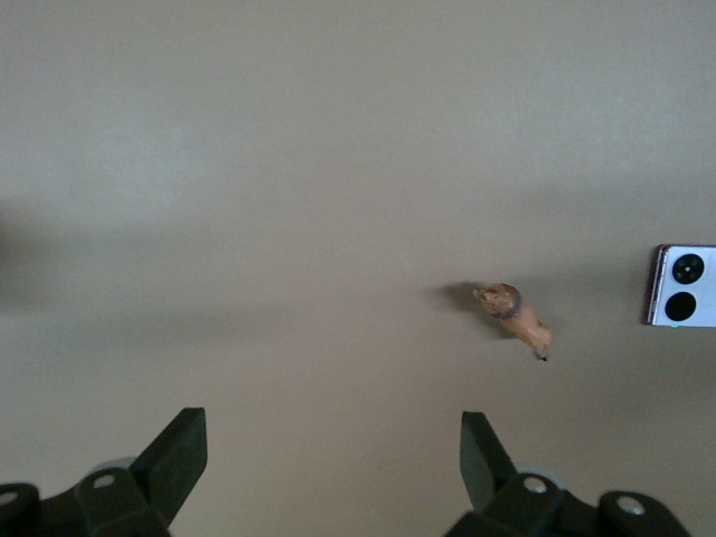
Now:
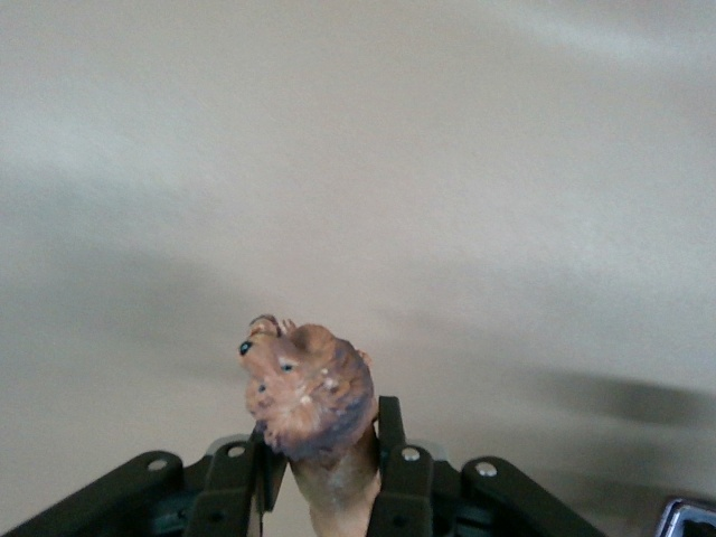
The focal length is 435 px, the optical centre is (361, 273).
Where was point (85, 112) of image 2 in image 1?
[164, 76]
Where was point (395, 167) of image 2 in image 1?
[386, 49]
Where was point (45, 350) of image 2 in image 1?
[185, 250]
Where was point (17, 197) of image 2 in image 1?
[139, 149]
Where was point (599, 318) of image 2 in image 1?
[571, 121]
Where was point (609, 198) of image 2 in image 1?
[556, 23]
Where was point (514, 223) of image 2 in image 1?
[485, 65]
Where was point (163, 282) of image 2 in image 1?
[248, 181]
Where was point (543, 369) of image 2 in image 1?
[536, 173]
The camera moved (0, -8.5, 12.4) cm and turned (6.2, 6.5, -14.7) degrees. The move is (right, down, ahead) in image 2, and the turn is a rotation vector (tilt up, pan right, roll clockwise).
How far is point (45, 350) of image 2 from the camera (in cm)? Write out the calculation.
In image 1: (185, 250)
Lens distortion: small
Corrected for the turn = (185, 250) rotated by (-6.2, -6.5, 14.7) degrees = (133, 244)
Disparity in y = 244 − 350 = -106 px
Pixels from centre = 244 − 273 = -29 px
Depth = (focal length × move down − pixels from centre × move ahead) / disparity = (435 × (-8.5) − (-29) × 12.4) / (-106) = (-3697.5 − (-359.6)) / (-106) = -3337.9 / (-106) = 31.5 cm
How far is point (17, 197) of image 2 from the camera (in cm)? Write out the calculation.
In image 1: (139, 149)
Lens distortion: small
Corrected for the turn = (139, 149) rotated by (-6.2, -6.5, 14.7) degrees = (117, 133)
Disparity in x = 117 − 17 = 100 px
Pixels from centre = 117 − 361 = -244 px
Depth = (focal length × move right − pixels from centre × move ahead) / disparity = (435 × 0 − (-244) × 12.4) / 100 = (0 − (-3025.6)) / 100 = 3025.6 / 100 = 30.3 cm
